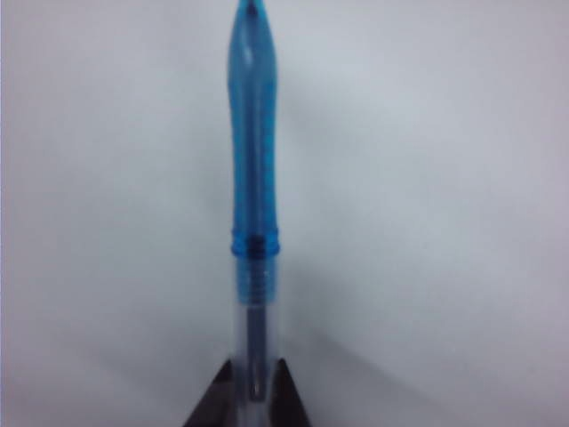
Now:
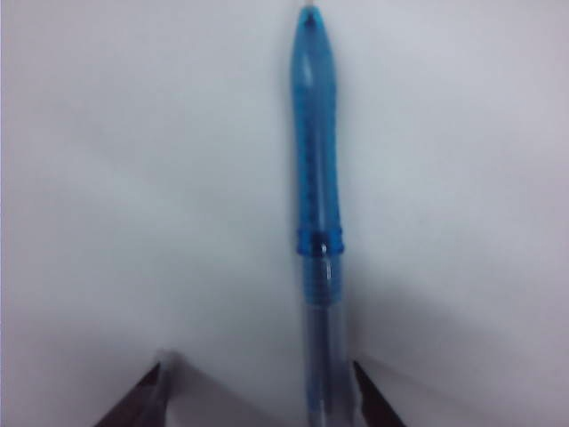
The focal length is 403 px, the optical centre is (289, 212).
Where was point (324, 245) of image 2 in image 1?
moved
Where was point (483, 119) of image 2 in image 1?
[464, 166]
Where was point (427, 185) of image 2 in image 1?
[422, 215]
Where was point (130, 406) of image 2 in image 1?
on the gripper
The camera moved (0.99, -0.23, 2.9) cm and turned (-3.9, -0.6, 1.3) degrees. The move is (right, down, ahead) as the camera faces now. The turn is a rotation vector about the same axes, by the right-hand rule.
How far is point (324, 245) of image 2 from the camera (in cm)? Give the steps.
Match in image 1: it moved, so can't triangulate
Estimated depth ≈ 9.5 cm
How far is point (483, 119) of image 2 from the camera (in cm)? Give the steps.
Match in image 1: (464, 166)
Lens distortion: small
Corrected for the turn = (464, 166) rotated by (3.9, 0.6, -1.3) degrees = (469, 134)
Shift in y = 134 - 119 = 15 px
Pixels from centre = 134 - 212 = -78 px
Depth = (focal length * move down - pixels from centre * move ahead) / shift = (403 * (-0.23) - (-78) * 2.9) / 15 = (-92.69 - (-226.2)) / 15 = 133.51 / 15 = 8.9 cm
